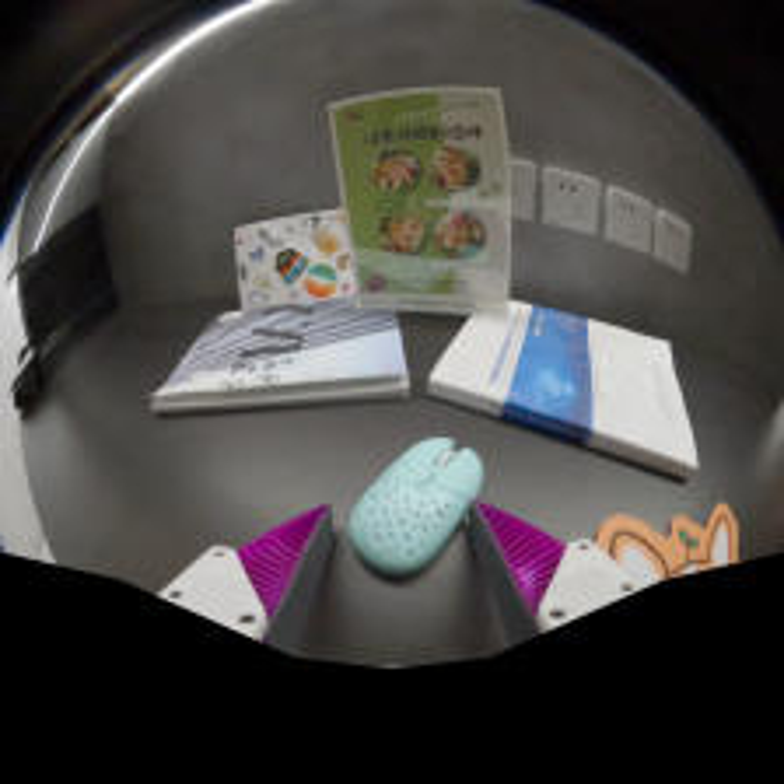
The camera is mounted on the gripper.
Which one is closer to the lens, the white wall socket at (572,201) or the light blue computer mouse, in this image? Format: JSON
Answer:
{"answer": "light blue computer mouse"}
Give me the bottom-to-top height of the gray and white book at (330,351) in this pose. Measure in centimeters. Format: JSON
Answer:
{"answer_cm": 2.6}
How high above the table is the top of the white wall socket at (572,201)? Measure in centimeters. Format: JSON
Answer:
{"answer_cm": 22.5}
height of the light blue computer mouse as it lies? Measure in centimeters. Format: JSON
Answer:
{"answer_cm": 4.2}
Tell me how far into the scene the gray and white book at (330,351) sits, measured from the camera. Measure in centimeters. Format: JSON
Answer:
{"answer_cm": 34.0}
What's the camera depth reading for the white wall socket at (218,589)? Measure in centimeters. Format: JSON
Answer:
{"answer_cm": 6.9}
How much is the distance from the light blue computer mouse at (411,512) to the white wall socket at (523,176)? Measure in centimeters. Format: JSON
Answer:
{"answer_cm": 42.5}
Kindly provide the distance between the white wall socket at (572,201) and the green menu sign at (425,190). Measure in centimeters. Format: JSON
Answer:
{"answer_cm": 21.6}
